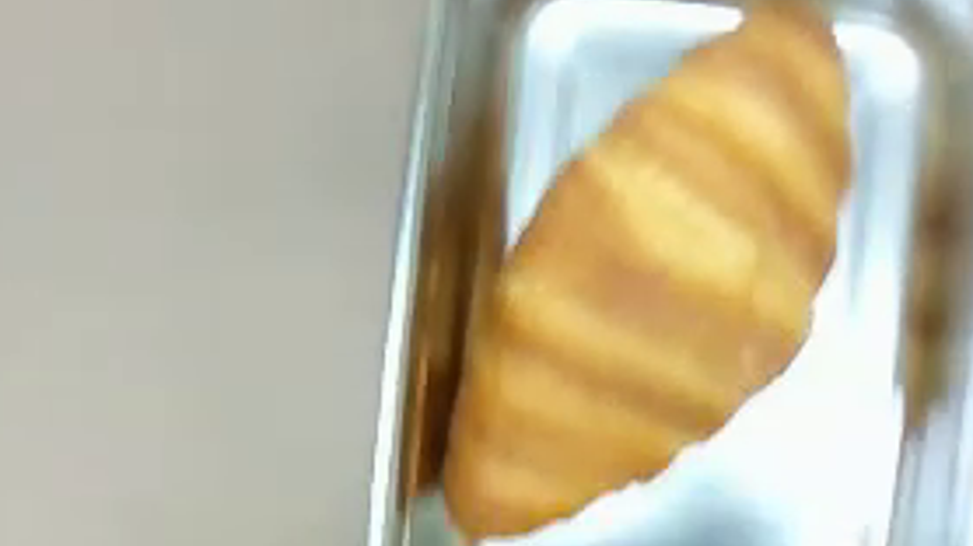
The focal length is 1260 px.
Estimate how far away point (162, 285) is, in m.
0.317
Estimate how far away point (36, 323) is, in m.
0.320
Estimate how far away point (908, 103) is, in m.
0.296
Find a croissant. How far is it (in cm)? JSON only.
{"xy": [663, 278], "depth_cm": 26.0}
